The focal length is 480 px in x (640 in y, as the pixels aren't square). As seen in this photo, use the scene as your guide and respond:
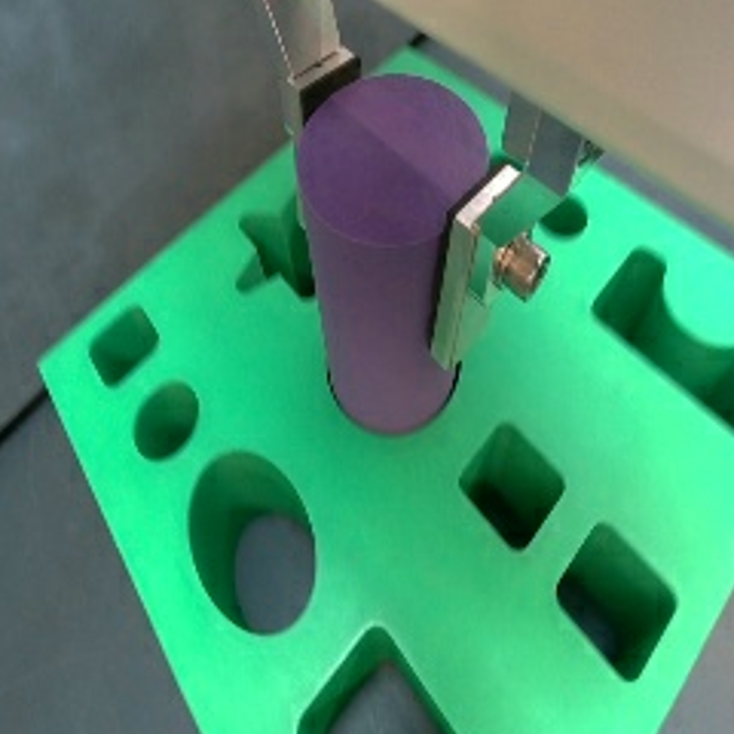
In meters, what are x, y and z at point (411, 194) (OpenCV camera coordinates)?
(0.010, -0.030, 0.112)

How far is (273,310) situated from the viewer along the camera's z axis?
19.9 cm

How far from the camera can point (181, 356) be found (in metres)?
0.194

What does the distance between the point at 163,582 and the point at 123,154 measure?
191mm

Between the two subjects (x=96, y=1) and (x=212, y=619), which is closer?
(x=212, y=619)

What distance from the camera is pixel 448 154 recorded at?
118 mm

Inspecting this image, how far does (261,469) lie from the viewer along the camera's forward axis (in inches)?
7.09

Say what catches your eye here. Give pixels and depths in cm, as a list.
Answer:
- green block (432, 585): 14.8 cm

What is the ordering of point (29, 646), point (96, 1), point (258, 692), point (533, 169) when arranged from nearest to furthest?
point (533, 169), point (258, 692), point (29, 646), point (96, 1)

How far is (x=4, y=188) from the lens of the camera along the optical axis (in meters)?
0.234

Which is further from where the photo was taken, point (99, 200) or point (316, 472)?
point (99, 200)

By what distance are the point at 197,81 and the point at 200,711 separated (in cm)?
25.2

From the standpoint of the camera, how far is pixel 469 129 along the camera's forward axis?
0.121 metres

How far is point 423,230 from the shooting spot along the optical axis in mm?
108

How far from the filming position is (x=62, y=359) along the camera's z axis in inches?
7.85

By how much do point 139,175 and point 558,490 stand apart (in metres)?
0.248

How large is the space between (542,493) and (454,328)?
78mm

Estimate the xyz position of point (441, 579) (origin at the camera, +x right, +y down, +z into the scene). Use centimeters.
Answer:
(2.3, 4.9, 14.9)
